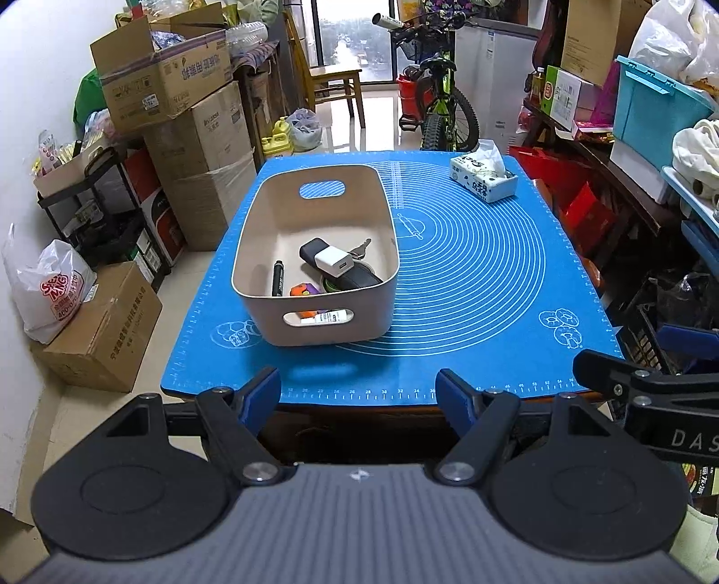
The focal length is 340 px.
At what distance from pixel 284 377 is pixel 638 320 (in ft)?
2.806

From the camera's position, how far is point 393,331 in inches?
18.04

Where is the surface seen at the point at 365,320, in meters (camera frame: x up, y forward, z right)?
(-0.032, 0.404, 0.005)

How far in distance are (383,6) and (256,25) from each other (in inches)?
72.72

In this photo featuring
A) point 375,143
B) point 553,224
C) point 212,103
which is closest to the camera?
point 553,224

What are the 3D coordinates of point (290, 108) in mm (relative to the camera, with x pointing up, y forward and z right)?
(1300, 2055, -493)

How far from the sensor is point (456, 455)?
6.3 cm

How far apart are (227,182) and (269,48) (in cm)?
87.8

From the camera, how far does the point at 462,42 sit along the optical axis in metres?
1.489

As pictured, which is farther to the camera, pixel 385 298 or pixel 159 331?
pixel 159 331

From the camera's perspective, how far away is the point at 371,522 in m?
0.046

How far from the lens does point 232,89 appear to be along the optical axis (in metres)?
1.096

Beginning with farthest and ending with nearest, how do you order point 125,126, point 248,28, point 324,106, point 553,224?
1. point 324,106
2. point 248,28
3. point 125,126
4. point 553,224

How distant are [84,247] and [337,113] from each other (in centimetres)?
216.7

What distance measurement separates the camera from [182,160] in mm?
1013

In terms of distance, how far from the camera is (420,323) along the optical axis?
1.527 feet

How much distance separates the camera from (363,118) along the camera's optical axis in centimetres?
211.2

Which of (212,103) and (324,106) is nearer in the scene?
(212,103)

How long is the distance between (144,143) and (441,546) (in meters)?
1.402

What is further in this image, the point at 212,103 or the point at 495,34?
the point at 495,34

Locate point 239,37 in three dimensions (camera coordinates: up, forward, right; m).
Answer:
(1.117, 1.072, -0.530)

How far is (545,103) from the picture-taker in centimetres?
105.9

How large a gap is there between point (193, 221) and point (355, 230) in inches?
36.78
